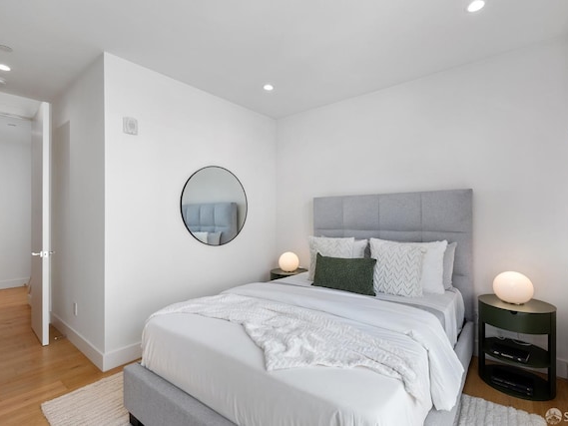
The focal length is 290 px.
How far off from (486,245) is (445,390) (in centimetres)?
164

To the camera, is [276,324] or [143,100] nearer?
[276,324]

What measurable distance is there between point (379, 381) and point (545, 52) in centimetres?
285

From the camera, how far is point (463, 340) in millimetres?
2222

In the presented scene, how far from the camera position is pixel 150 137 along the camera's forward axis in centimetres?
286

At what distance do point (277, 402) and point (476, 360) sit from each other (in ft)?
7.37

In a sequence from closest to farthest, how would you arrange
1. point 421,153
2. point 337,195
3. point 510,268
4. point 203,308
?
point 203,308 → point 510,268 → point 421,153 → point 337,195

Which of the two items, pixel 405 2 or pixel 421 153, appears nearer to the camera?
pixel 405 2

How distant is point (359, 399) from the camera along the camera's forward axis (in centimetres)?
107

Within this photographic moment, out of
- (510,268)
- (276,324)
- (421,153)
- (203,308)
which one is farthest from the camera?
(421,153)

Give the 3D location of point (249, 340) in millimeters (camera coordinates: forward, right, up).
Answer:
(1559, -182, -674)

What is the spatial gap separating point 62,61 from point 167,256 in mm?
1998

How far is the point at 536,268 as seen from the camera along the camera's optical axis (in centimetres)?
233

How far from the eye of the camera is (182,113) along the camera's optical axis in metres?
3.13

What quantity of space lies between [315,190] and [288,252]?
34.8 inches

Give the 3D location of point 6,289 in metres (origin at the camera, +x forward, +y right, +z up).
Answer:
(5.40, -4.92, -1.37)

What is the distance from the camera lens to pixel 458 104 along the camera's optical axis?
8.91ft

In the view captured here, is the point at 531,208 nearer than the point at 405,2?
No

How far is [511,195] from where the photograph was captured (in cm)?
244

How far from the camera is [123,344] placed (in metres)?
2.67

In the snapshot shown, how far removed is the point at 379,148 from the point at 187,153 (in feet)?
6.87

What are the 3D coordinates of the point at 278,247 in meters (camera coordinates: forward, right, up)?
(4.24, -0.08, -0.50)

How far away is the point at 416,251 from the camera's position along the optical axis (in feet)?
8.04
